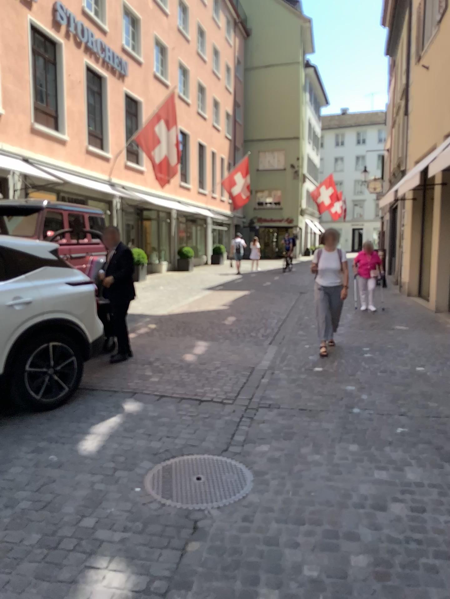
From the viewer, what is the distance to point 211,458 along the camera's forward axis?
349cm

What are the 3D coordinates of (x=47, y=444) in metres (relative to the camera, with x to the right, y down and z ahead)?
(-1.34, 1.10, 3.67)

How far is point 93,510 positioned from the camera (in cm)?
281

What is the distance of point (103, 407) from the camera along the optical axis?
4465 millimetres

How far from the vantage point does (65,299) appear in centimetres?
453

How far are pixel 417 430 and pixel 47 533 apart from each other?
2839 millimetres

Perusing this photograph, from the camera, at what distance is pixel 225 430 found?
4039 millimetres

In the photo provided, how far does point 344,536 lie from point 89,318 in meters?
3.23

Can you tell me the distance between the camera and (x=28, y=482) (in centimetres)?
312

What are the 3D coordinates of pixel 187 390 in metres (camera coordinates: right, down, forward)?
(-0.39, 0.94, 4.96)

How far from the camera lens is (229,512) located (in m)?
2.83

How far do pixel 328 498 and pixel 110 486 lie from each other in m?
1.34

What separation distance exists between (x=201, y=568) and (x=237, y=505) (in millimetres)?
595

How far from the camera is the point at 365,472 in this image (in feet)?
10.7

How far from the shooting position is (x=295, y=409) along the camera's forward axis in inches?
177

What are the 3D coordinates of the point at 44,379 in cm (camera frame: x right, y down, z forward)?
(-164, 73, 443)

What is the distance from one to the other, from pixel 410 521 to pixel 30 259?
12.4ft
